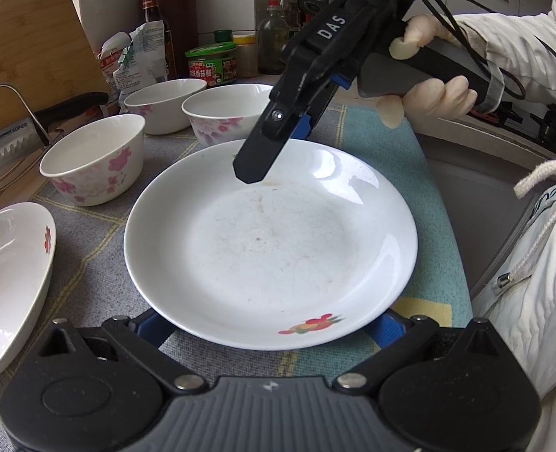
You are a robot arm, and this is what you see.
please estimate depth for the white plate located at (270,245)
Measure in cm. 18 centimetres.
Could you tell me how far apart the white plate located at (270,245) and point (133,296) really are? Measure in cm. 10 centimetres.
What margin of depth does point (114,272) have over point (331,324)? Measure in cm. 5 centimetres.
